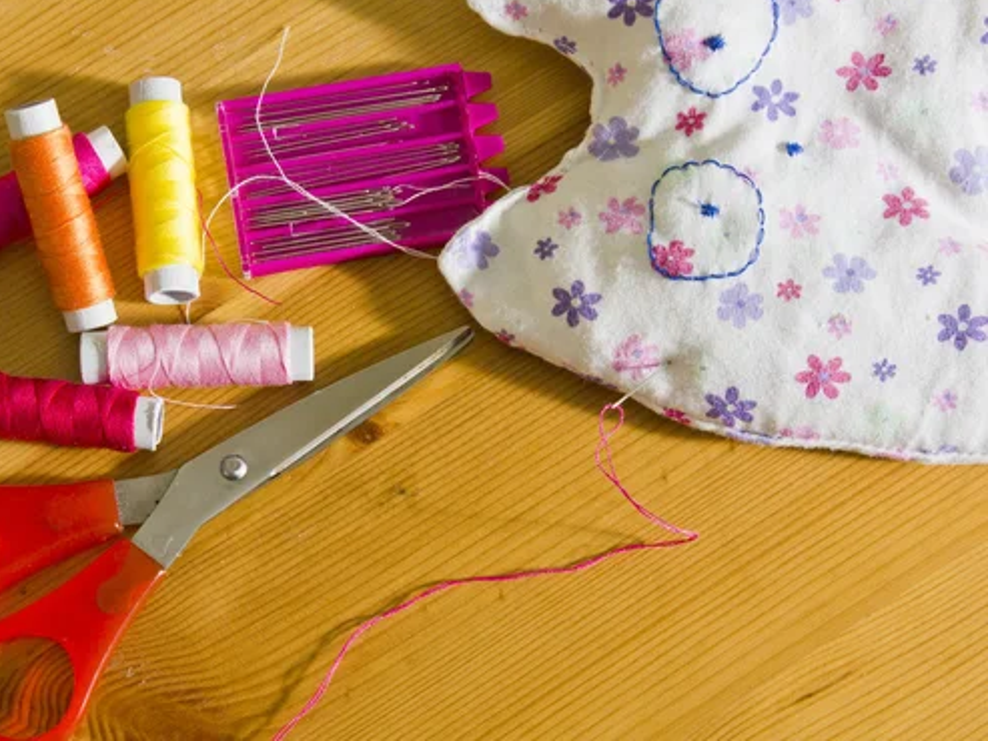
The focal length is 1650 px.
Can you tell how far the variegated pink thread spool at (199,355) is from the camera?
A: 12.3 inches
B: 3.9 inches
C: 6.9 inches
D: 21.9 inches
A
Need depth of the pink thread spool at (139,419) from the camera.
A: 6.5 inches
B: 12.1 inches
B
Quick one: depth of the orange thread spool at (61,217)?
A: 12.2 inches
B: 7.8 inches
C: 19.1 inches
A
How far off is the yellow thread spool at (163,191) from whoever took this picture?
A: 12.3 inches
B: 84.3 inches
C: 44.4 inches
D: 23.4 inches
A
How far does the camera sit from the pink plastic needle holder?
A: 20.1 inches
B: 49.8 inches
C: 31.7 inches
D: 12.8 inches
D
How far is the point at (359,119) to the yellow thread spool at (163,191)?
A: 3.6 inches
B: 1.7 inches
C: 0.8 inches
B
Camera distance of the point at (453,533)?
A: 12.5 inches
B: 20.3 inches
A
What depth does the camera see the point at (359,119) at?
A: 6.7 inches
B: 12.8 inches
B
